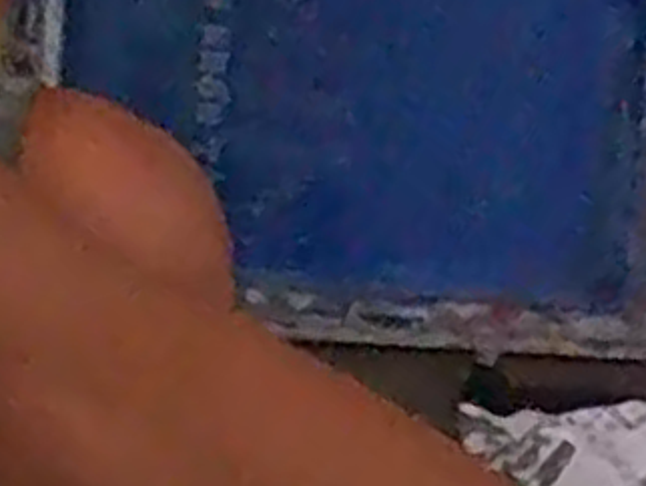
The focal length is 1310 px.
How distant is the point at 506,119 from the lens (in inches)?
40.99

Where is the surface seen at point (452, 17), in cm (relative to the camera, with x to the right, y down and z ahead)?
(10.2, -17.8, 102.2)

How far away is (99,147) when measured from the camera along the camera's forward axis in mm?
407

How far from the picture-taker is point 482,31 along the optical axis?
3.355ft

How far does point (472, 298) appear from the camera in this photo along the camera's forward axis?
1.050m

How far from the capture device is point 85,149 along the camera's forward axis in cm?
40.2

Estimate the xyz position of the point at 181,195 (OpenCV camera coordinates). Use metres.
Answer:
(-0.045, -0.015, 0.421)

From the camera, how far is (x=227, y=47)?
100.5 cm

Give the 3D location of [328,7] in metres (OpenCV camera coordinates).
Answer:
(0.004, -0.183, 1.011)

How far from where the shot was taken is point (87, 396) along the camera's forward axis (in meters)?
0.335

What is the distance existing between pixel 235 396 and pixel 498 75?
2.370 ft

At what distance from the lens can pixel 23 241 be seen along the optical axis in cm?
33.5

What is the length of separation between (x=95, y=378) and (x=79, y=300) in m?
0.021

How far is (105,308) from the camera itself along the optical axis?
34.3cm
